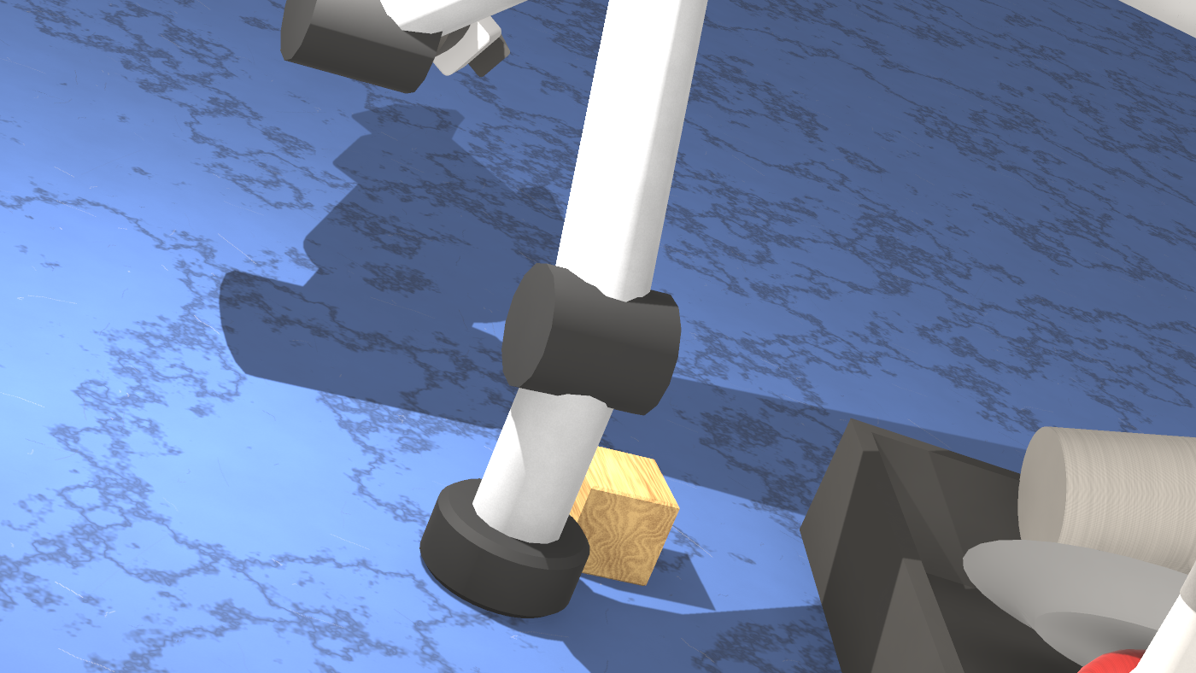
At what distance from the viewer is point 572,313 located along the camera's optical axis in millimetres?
1120

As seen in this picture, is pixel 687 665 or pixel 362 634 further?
pixel 687 665

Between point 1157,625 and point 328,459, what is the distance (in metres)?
0.42

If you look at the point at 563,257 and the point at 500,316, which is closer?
the point at 563,257

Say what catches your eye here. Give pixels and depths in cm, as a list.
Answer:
- block [624,515]: 123.1 cm

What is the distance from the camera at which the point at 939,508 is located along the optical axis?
138.3 cm

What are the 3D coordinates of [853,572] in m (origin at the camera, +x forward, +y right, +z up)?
(1.282, 0.135, -0.125)

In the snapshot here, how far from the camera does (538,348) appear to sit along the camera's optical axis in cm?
112.3

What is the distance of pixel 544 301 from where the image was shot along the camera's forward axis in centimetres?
112.9

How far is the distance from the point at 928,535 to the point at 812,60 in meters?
1.16

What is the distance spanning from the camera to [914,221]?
2074 millimetres

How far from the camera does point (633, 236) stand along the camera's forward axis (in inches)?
44.83

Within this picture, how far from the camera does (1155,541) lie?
1317 mm

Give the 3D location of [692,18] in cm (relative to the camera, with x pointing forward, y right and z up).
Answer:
(115.5, 4.5, 15.2)

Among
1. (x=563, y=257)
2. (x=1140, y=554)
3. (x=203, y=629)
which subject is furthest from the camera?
(x=1140, y=554)

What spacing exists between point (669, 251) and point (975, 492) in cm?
43.9

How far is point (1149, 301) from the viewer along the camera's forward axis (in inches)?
83.57

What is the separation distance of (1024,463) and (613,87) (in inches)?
14.84
